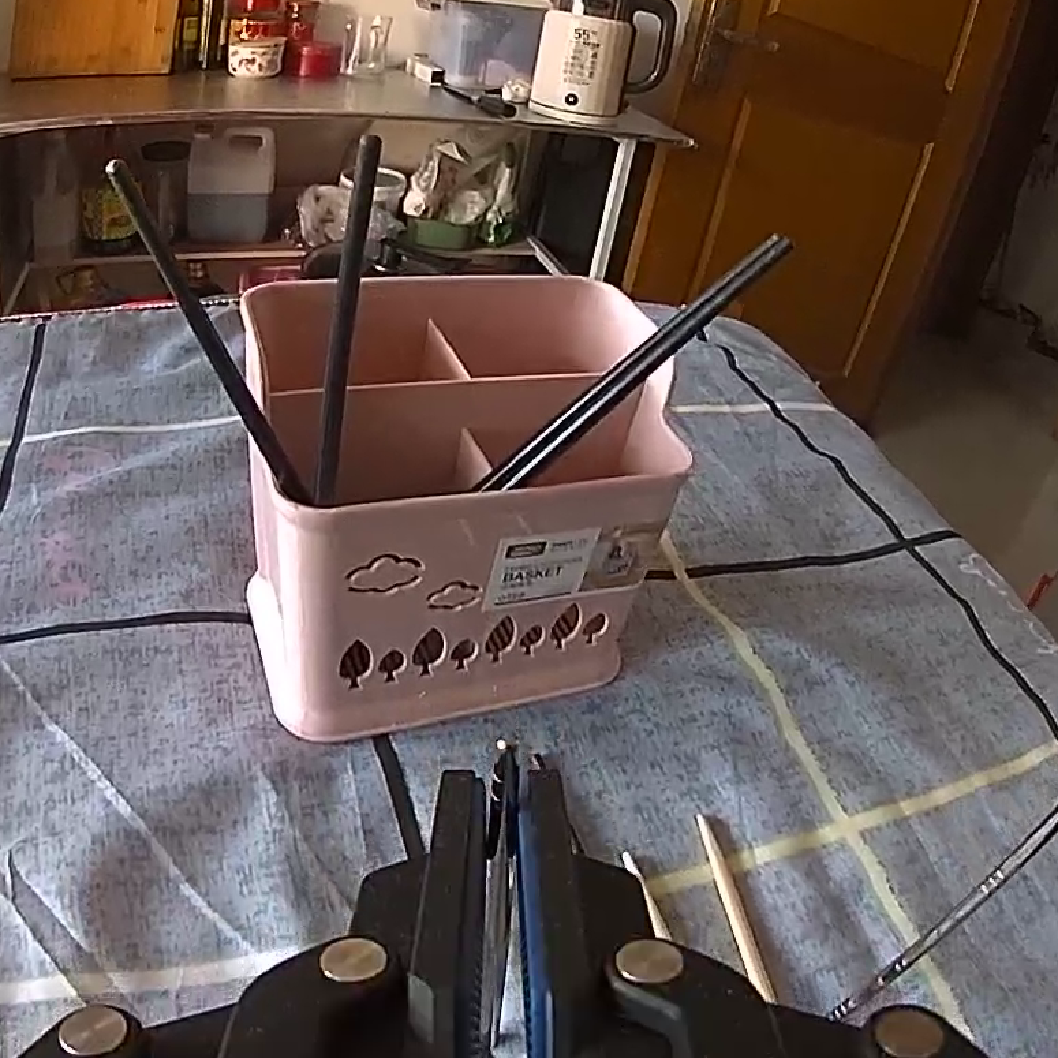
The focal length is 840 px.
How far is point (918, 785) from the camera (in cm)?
33.4
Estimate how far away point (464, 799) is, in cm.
11.1
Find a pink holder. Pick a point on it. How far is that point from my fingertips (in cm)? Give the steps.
Where the fingertips would meet: pixel (505, 797), depth: about 13.1 cm
Pink holder: pixel (429, 598), depth: about 28.4 cm
Forward = object depth - fingertip depth = 28.4 - 13.1 = 15.3 cm
Right of the fingertips: about -2.6 cm
Down from the fingertips: about -2.8 cm
Total distance = sqrt(forward^2 + right^2 + down^2) = sqrt(15.3^2 + (-2.6)^2 + (-2.8)^2) = 15.8 cm
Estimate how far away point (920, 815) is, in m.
0.32
